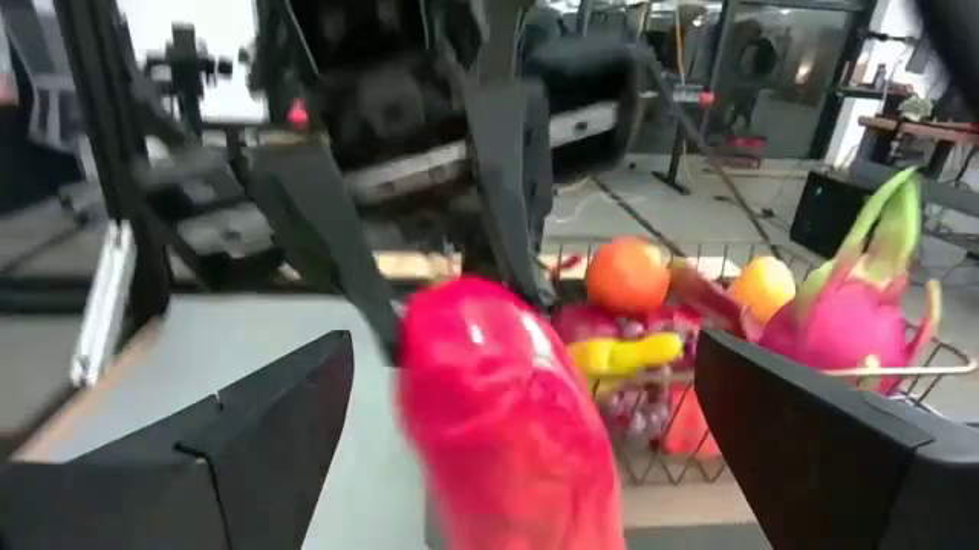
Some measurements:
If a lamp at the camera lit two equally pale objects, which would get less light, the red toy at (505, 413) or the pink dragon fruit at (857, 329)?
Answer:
The pink dragon fruit.
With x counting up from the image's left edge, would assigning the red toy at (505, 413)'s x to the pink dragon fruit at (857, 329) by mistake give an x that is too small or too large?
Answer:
Too small.
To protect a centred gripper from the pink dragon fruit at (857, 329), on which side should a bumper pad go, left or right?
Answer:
Right.
